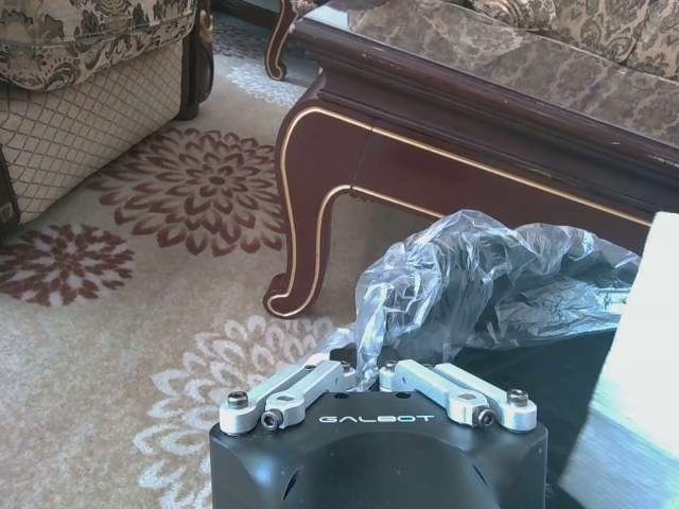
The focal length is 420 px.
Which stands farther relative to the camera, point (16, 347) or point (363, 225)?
point (363, 225)

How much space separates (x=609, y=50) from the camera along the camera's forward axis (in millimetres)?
1846

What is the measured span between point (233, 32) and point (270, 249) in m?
1.634

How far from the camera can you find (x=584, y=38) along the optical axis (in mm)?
1834

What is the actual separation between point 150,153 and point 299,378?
1060 millimetres

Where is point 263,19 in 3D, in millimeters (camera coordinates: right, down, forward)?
(-416, -1311, 2256)

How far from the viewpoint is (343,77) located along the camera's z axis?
505 millimetres

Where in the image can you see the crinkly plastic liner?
(477,281)

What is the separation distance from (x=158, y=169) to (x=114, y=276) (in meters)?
0.381

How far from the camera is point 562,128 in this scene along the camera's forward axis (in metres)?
0.474

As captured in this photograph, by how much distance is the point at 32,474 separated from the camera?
49.5 centimetres

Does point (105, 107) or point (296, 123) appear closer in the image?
point (296, 123)

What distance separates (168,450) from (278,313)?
0.966ft

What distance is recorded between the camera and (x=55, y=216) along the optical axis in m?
0.814

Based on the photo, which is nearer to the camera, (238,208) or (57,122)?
(57,122)

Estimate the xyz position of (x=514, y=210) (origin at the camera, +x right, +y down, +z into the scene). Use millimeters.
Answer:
(241, -69, 577)

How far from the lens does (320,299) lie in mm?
849

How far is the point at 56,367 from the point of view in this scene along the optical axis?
0.597 meters
